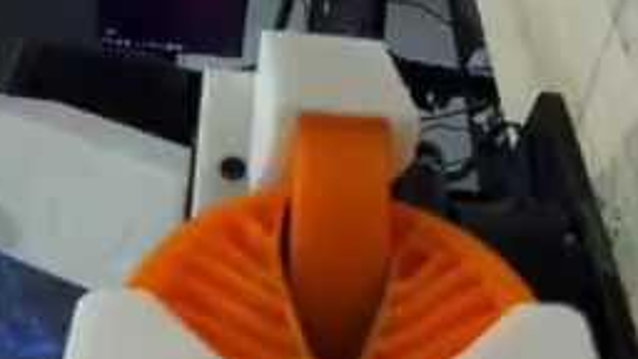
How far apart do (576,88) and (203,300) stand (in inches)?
13.71

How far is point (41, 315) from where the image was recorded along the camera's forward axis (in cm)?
233.8

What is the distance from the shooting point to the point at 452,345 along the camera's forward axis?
0.524 ft

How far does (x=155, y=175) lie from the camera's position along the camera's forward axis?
291 millimetres

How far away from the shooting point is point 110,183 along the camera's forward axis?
29.5cm

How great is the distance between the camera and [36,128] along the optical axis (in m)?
0.30

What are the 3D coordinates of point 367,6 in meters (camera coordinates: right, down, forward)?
(0.048, -0.171, 0.893)

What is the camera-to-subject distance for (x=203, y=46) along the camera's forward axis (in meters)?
2.12

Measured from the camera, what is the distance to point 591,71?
0.45 m

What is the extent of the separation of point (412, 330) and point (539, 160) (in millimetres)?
336

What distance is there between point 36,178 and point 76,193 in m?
0.01

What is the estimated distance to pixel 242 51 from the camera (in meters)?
2.15

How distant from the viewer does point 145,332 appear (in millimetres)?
150

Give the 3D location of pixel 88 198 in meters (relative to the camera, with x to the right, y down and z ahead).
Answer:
(-0.075, 0.006, 0.298)

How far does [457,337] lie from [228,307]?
41mm

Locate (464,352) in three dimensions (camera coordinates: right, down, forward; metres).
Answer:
(0.024, 0.029, 0.152)
